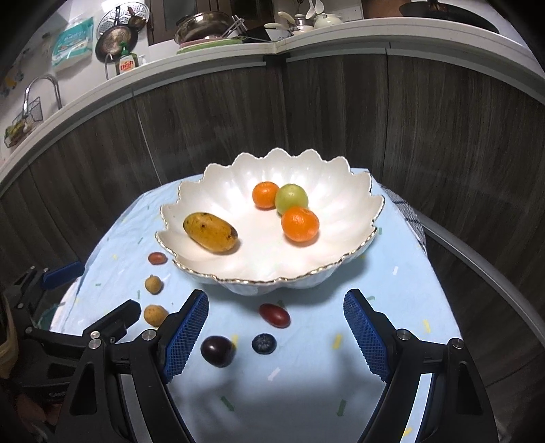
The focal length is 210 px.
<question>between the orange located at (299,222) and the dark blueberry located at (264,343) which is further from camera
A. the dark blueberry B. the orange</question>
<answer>B</answer>
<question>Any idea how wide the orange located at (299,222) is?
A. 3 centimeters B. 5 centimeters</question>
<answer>B</answer>
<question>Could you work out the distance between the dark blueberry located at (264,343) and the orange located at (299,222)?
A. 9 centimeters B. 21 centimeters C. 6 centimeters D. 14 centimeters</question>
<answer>D</answer>
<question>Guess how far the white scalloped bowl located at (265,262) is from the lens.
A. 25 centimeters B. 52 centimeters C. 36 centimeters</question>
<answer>A</answer>
